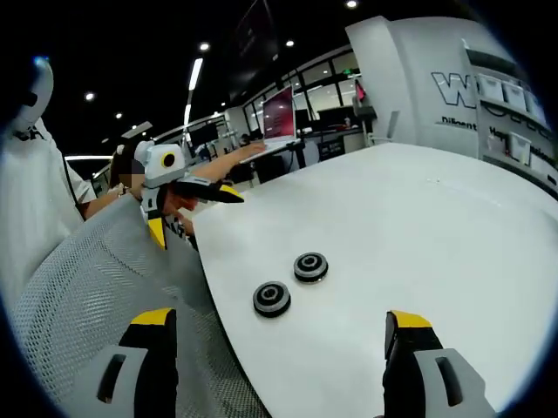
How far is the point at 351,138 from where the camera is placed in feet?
5.964

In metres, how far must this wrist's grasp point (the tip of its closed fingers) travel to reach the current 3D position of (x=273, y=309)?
0.060

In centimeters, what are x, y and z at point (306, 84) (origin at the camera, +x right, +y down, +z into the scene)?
(47.7, -261.5, 282.8)

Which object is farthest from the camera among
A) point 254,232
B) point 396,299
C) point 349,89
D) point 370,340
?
point 349,89

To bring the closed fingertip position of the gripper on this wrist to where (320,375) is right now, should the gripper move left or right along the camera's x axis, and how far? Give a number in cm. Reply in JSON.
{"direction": "right", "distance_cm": 2.9}

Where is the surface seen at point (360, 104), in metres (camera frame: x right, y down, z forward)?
(0.922, -1.354, 1.705)

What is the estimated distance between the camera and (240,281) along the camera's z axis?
0.767 ft

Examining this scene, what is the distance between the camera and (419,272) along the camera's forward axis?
6.58 inches

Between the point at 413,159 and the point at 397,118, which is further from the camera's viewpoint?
the point at 397,118

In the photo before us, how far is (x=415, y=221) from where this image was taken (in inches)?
9.48

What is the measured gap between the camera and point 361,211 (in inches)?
12.08

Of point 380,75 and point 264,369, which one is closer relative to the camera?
point 264,369

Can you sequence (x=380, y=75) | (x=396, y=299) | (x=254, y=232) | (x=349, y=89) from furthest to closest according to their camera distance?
(x=349, y=89)
(x=380, y=75)
(x=254, y=232)
(x=396, y=299)

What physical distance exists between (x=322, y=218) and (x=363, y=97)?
2.149 meters

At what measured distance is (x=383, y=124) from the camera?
1.602m

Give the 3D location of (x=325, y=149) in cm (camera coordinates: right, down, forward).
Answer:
(45.4, -72.7, 177.2)

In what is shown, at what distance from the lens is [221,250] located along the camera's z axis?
12.11 inches

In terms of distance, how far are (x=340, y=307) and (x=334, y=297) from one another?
0.050ft

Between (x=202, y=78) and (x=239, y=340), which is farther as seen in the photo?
(x=202, y=78)

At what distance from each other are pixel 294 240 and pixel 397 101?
1961 mm

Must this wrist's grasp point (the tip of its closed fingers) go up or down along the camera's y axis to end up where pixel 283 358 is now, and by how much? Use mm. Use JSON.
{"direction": "down", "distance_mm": 66}

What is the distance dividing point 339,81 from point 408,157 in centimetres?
278.7

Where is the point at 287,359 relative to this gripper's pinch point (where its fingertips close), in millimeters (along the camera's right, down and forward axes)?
(1, 66, 7)

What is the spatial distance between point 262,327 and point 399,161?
0.589 m

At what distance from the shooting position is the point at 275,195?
457 millimetres

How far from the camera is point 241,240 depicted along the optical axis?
1.046 ft
